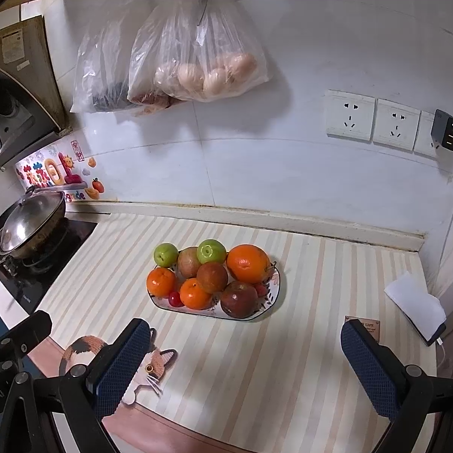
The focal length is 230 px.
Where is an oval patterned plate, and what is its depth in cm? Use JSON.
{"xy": [275, 291], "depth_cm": 43.3}
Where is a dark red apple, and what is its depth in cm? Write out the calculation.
Pixel: (238, 299)
Endpoints: (226, 314), (253, 286)
Size in pixels = sqrt((253 - 226)^2 + (314 - 286)^2) = 39 px
Real size: about 6.7 cm
Distance from the camera = focal length * real size / size in pixels = 230 * 6.7 / 39 = 39.5 cm
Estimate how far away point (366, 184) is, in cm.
42.9
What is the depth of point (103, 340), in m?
0.411
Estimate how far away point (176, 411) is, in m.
0.313
